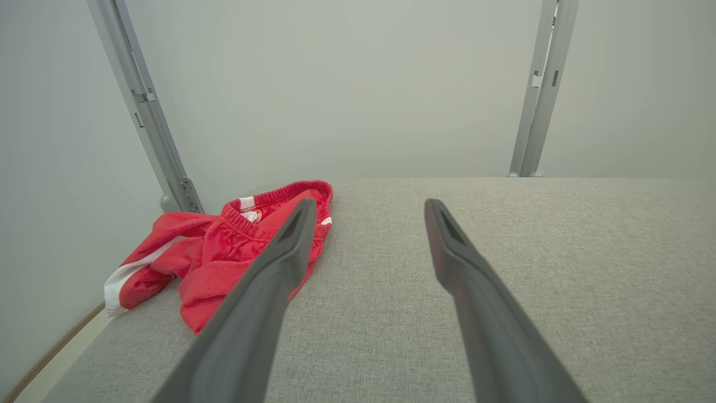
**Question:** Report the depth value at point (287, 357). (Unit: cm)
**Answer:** 21.0cm.

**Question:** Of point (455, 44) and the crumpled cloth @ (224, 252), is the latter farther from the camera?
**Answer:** No.

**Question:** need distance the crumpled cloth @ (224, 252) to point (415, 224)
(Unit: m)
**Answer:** 0.214m.

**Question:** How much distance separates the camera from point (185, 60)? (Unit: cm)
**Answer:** 67.8cm.

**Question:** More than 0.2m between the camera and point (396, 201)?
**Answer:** Yes.

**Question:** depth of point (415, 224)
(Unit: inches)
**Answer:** 13.2in.

